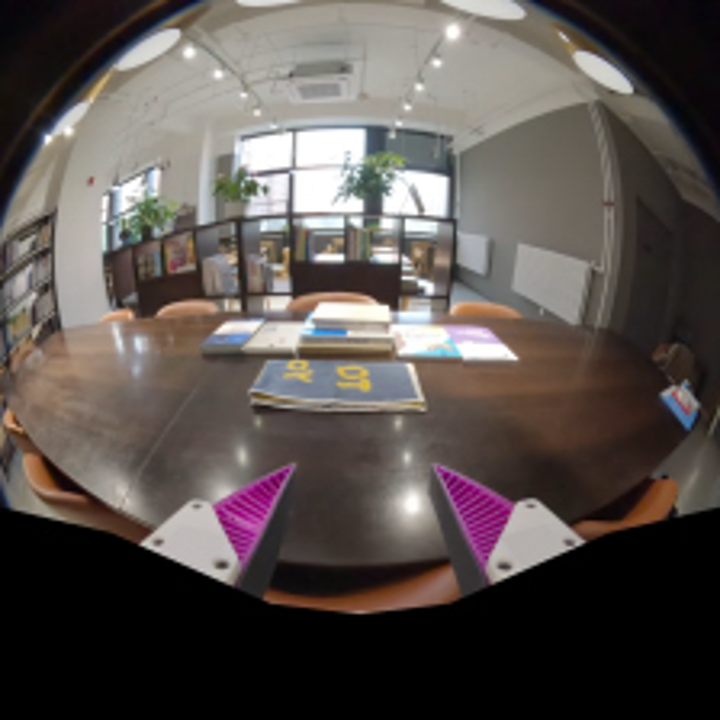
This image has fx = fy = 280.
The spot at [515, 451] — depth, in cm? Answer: 44 cm
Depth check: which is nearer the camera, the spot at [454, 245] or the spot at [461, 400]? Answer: The spot at [461, 400]
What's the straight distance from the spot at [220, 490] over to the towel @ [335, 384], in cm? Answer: 33 cm
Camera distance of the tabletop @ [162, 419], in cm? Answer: 48 cm
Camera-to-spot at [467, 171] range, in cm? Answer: 445 cm
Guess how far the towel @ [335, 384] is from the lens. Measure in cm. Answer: 61 cm
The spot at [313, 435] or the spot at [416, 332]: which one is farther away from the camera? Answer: The spot at [416, 332]
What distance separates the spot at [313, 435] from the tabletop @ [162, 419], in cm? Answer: 34 cm
